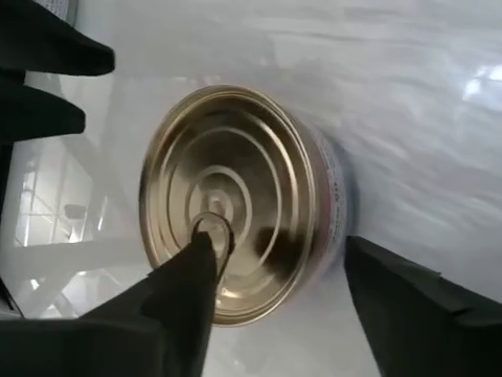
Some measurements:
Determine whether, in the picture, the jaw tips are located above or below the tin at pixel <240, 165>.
below
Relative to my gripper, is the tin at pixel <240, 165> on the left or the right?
left
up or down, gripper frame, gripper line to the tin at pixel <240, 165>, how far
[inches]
up: 0.9 inches
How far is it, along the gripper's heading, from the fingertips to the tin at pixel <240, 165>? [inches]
approximately 0.6 inches
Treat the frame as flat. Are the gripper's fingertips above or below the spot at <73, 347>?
above
